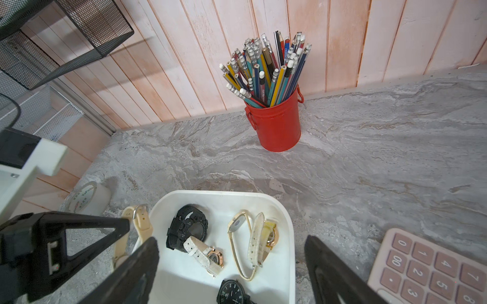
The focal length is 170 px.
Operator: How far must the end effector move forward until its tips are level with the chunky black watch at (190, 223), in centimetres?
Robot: Approximately 14.3 centimetres.
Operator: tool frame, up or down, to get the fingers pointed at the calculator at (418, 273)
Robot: The gripper should go down.
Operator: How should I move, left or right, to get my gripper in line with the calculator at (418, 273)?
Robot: Hmm, right.
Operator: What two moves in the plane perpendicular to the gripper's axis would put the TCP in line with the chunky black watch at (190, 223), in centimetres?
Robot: Move 7.5 centimetres left and 14.4 centimetres down.
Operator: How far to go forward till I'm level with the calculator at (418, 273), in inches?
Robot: The calculator at (418, 273) is 1.9 inches ahead.
